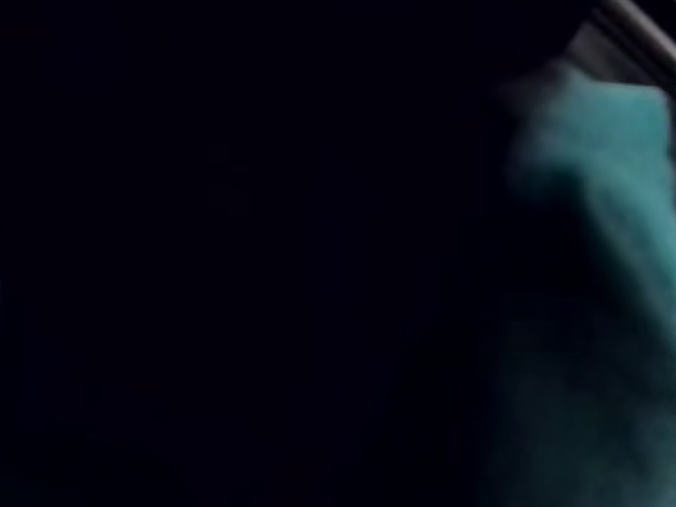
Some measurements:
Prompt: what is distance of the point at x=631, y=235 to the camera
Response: About 44 mm from the camera.

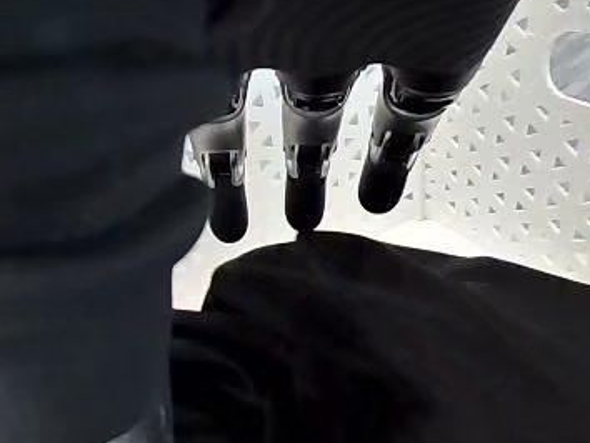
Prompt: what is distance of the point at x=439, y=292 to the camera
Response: About 206 mm from the camera.

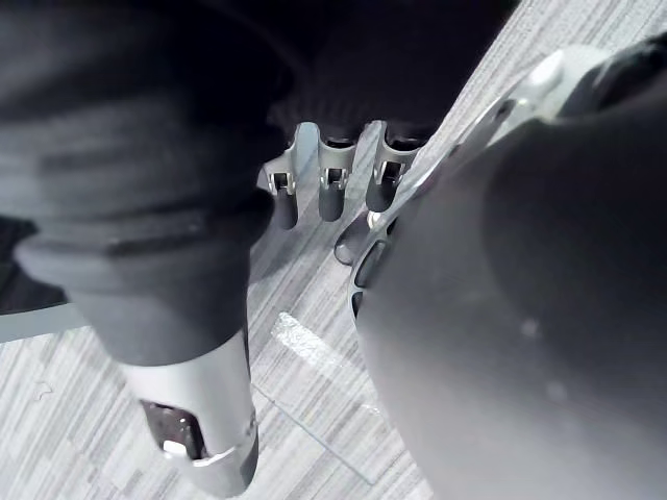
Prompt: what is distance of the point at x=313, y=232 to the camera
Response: About 631 mm from the camera.

